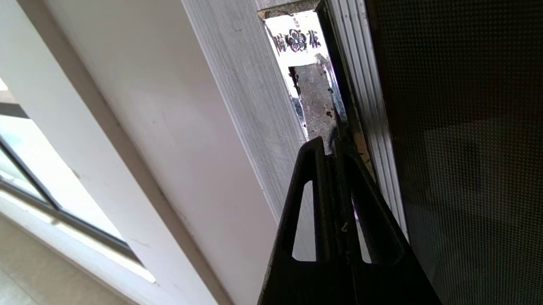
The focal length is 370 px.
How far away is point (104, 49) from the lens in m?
0.603

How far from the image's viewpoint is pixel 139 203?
893 mm

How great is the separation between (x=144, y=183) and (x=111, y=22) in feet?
1.250

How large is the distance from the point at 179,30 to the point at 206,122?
0.141 m

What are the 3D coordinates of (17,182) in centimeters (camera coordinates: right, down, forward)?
(-146.5, 17.3, 221.9)

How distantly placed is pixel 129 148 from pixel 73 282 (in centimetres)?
203.6

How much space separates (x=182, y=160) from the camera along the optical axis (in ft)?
2.230

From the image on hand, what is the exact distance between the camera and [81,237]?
179.7 centimetres

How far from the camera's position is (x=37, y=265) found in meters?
2.680

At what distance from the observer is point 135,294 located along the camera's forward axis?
181.6 cm

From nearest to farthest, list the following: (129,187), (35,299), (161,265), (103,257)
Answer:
(129,187) < (161,265) < (103,257) < (35,299)

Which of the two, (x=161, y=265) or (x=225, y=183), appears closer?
(x=225, y=183)

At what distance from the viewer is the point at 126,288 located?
1825 millimetres

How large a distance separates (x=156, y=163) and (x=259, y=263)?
0.952 feet

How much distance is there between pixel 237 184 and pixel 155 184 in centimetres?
30.2

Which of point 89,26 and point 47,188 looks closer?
point 89,26

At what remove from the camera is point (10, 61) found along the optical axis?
0.814 meters

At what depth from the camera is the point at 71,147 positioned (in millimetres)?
946

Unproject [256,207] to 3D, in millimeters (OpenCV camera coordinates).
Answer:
(-24, 91, 615)

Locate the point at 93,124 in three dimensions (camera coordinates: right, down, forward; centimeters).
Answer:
(-35.0, -5.4, 75.4)

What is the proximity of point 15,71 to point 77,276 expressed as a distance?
197.2 centimetres

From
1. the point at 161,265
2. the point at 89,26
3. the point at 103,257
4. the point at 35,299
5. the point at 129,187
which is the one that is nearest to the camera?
the point at 89,26

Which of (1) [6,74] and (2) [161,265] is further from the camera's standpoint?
(2) [161,265]
